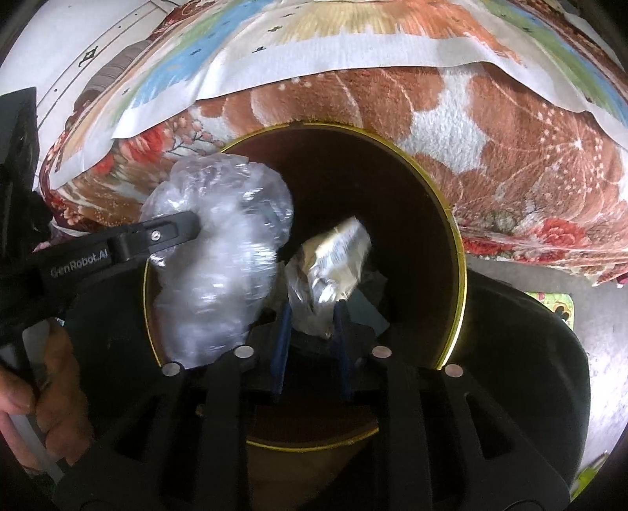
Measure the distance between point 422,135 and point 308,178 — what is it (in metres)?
0.12

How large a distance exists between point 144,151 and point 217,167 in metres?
0.18

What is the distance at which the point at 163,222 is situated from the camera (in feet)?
0.38

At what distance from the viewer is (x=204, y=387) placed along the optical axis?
0.06 metres

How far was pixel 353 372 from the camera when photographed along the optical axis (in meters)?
0.07

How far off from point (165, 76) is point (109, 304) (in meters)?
0.28

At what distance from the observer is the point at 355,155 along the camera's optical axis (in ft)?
0.60

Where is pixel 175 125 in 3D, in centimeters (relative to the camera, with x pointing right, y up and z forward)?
(-13.8, 12.5, 19.3)

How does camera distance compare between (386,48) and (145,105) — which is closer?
(386,48)

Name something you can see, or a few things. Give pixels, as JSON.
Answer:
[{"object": "crinkled foil-and-paper wrapper", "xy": [334, 260]}]

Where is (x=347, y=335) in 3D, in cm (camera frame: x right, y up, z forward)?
(1.5, -3.5, 9.3)

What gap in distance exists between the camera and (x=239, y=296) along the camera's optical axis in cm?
12.4

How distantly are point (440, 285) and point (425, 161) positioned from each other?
0.10m

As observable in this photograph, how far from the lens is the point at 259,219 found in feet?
0.44

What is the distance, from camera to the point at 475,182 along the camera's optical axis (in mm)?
171

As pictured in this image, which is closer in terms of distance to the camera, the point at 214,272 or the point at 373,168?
the point at 214,272

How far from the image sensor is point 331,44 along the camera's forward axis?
134 mm

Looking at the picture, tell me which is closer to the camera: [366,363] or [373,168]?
[366,363]
